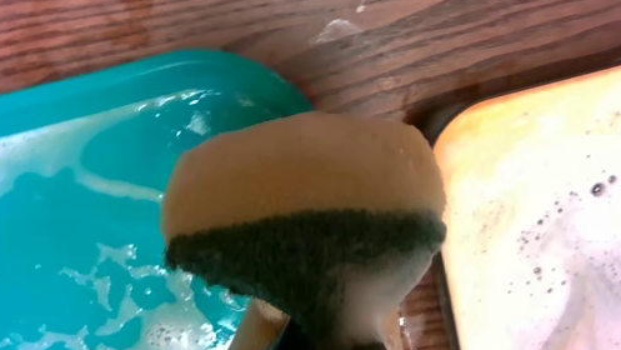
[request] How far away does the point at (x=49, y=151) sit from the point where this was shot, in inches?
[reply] 6.4 in
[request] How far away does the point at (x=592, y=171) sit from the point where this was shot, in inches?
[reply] 6.7 in
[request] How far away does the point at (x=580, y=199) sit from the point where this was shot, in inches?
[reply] 6.8 in
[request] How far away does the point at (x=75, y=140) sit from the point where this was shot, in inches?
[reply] 6.4 in
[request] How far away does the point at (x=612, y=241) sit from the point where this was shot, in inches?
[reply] 7.1 in
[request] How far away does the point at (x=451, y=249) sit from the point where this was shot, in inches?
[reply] 6.9 in
